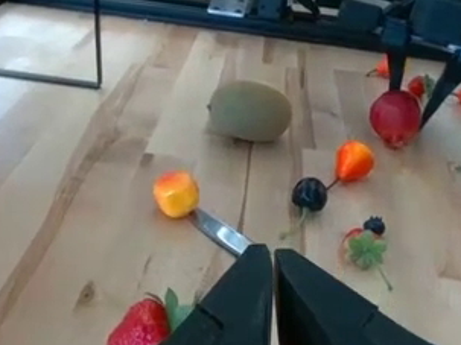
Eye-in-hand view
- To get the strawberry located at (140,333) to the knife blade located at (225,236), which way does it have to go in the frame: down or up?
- up
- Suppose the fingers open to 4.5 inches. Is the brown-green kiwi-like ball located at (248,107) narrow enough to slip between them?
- yes
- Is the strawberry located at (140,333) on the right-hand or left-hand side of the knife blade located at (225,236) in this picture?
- left
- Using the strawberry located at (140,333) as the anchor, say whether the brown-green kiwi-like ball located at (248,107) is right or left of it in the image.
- right
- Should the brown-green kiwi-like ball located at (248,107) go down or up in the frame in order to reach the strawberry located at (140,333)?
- down
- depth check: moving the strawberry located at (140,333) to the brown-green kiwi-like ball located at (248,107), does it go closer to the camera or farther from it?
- farther
